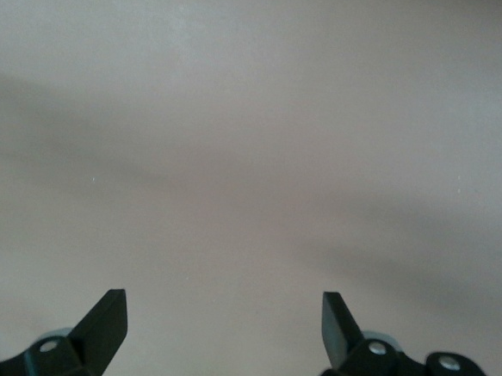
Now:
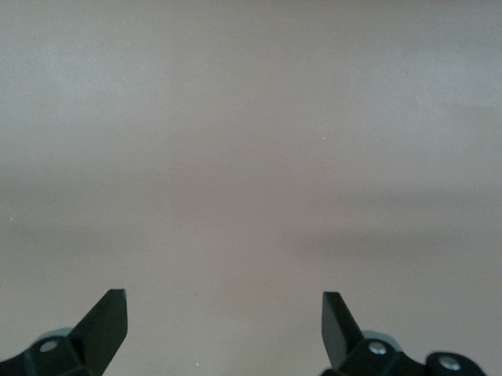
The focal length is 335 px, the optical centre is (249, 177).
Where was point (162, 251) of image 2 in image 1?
[236, 258]
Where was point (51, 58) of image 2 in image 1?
[179, 21]
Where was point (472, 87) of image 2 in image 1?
out of view
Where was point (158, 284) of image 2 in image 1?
[221, 290]
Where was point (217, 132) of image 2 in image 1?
[337, 149]
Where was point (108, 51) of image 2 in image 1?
[243, 27]
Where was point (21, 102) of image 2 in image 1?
[135, 62]
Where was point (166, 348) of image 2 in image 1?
[210, 355]
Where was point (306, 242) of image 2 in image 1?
[398, 298]
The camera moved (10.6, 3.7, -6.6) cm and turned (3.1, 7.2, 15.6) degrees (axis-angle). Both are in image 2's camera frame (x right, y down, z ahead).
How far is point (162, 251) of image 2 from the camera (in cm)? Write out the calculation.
Same point in image 1: (236, 258)
Lens distortion: small
With the camera's turn undone = (236, 258) rotated by (-3.1, -7.2, -15.6) degrees = (219, 284)
Parallax in x = 219 − 162 = 57 px
Pixels from centre = 219 − 249 = -30 px
Depth = (focal length × move right − pixels from centre × move ahead) ÷ parallax = (335 × 10.6 − (-30) × (-6.6)) ÷ 57 = (3551 − 198) ÷ 57 = 3353 ÷ 57 = 58.8 cm
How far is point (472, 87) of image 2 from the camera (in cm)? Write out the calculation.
Same point in image 1: out of view, so can't triangulate
Depth ≈ 53.8 cm
